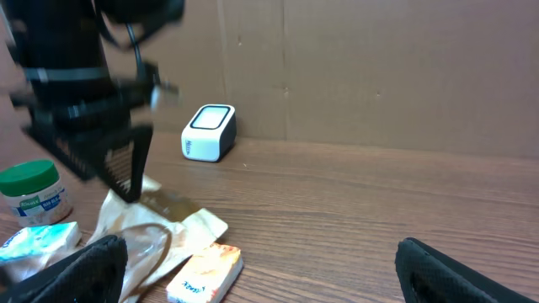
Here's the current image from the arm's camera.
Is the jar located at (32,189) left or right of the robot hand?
left
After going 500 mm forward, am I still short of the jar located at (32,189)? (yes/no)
No
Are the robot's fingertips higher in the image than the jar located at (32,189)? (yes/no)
No
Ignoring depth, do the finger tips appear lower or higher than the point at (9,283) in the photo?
Higher
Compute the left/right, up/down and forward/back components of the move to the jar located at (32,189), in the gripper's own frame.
Left: 324 mm, down: 132 mm, forward: 241 mm
